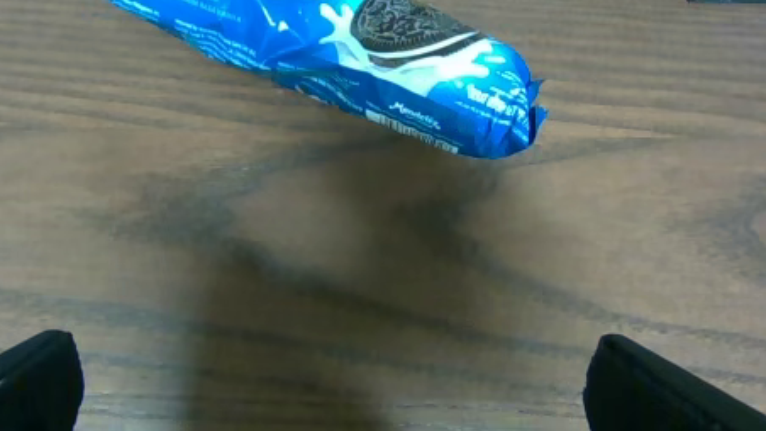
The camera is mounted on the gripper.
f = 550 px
Tell me how much farther the gripper must advance to line up with the blue Oreo packet seen at 285,14. Tell me briefly.
About 12.8cm.
Determine the left-right offset of the blue Oreo packet seen at 285,14 from the fingertips. Tell me briefly.
My estimate is 1.5cm left.
